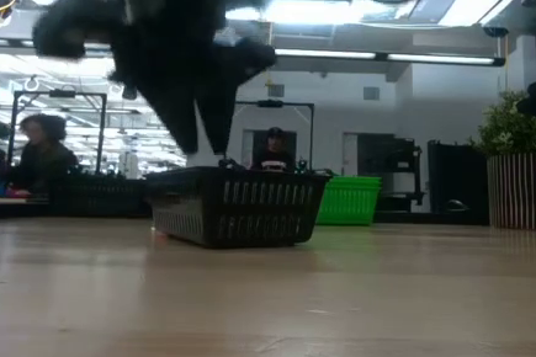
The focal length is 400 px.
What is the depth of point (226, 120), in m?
0.30
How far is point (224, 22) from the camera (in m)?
0.31
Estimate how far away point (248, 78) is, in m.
0.39
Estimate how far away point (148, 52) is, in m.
0.26
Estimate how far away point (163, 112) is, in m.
0.28
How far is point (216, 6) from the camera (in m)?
0.30
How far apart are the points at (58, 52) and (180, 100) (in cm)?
7.9
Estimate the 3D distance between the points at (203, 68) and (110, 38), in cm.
8.2
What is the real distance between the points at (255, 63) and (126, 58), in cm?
13.2
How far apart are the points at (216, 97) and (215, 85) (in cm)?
1.0
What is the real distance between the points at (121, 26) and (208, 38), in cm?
6.6
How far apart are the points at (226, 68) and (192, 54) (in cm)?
2.9
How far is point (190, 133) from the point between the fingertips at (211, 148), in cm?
2.2
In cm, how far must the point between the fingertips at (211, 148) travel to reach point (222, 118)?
2.6
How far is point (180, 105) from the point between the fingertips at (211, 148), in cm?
3.9
